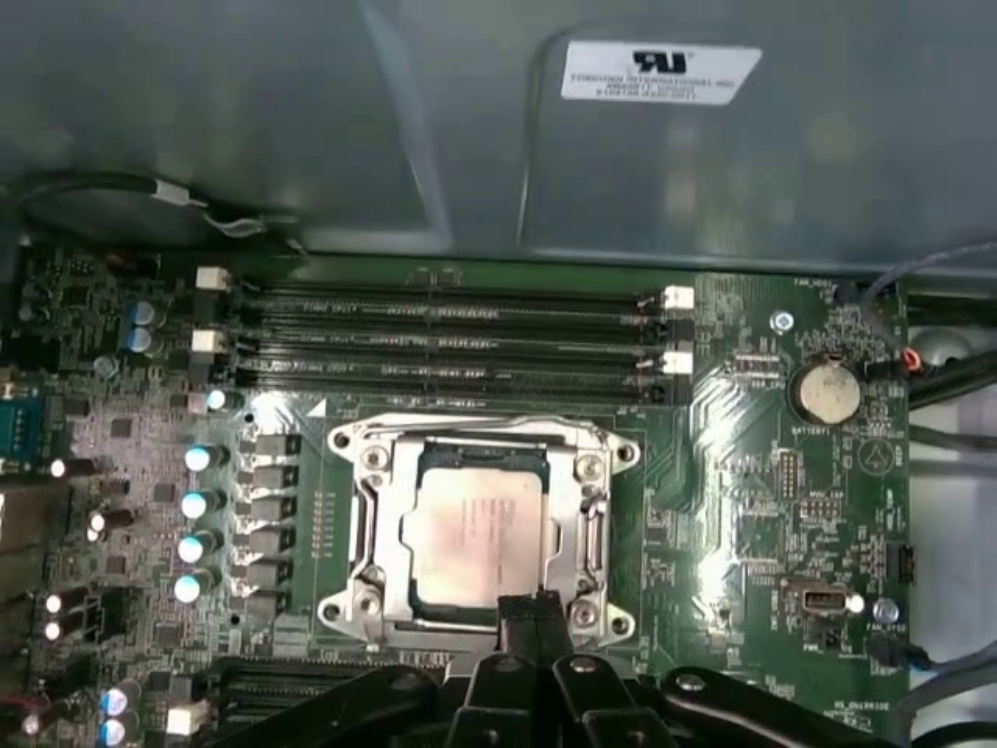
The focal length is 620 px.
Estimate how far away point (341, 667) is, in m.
0.198
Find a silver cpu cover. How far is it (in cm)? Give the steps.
Location: (475, 510)
Endpoints: (351, 529), (608, 536)
Apparent size = sqrt((608 - 351)**2 + (536 - 529)**2) = 257 px
Real size ~ 8.2 cm
Distance = focal length * real size / apparent size = 620 * 8.2 / 257 = 19.8 cm
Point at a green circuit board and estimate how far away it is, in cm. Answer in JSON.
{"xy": [750, 502], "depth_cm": 20.5}
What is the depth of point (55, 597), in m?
0.189
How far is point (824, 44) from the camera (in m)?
0.093
